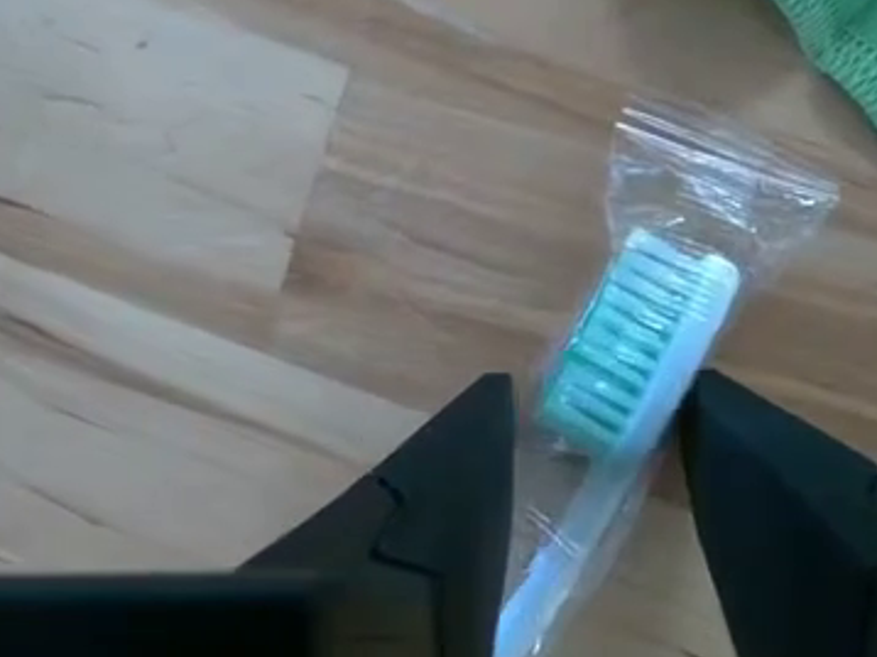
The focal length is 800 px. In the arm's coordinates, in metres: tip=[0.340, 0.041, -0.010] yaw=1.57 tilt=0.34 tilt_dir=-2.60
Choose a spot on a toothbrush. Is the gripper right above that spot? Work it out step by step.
Toothbrush: pixel (657, 310)
Where the gripper would land: (612, 395)
Error right in the image ~ 0.006 m
Error up in the image ~ 0.012 m
Image right, in the arm's axes = (cos(yaw), sin(yaw)) = (cos(1.57), sin(1.57)) = (0.001, 1.000)
Image up, in the arm's axes = (-sin(yaw), cos(yaw)) = (-1.000, 0.001)
Move = error right * image right + error up * image up = 0.006 * (0.001, 1.000) + 0.012 * (-1.000, 0.001) = (-0.012, 0.006) m
Target = tip + move = (0.340, 0.041) + (-0.012, 0.006) = (0.328, 0.047) m
Length of the move = sqrt((-0.012)**2 + 0.006**2) = 0.013 m
Lined up (within 0.02 m)? 0.013 < 0.02, so yes
